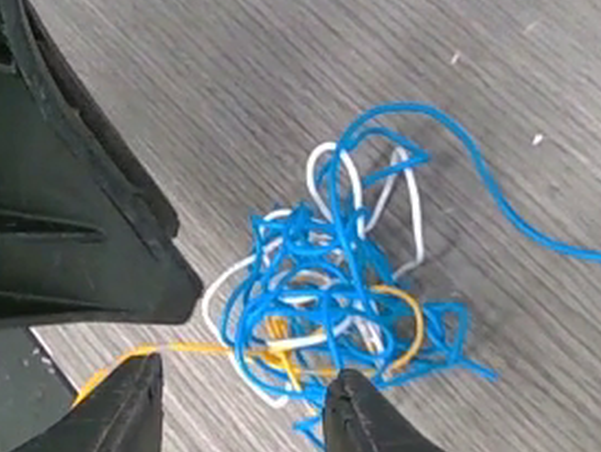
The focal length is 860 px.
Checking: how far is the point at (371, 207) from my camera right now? 26.7 centimeters
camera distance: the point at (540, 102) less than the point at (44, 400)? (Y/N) Y
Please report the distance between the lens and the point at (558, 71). 24.7 centimeters
